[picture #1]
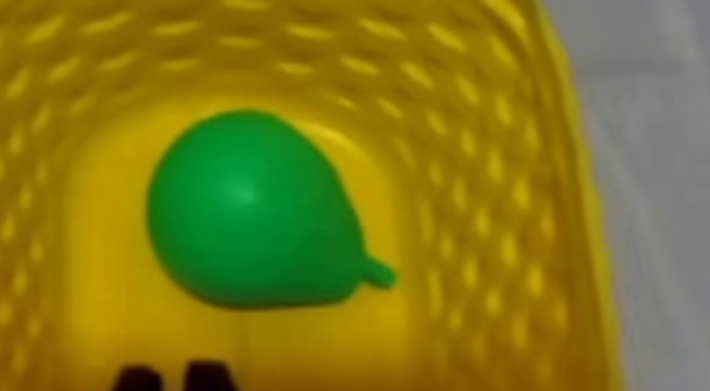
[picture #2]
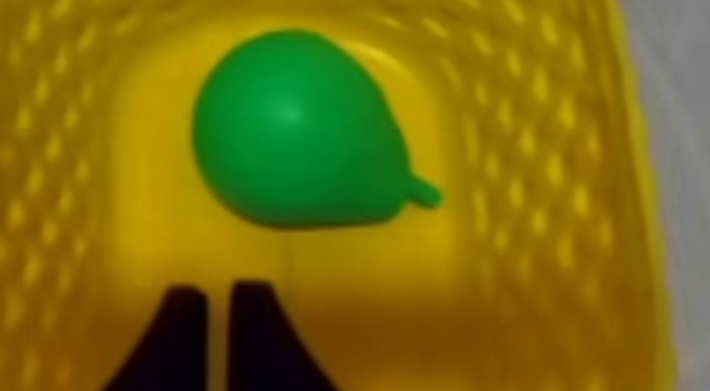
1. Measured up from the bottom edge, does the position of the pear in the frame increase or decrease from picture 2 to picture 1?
decrease
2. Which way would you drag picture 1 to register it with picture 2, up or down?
up
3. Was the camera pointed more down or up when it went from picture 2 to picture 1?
up
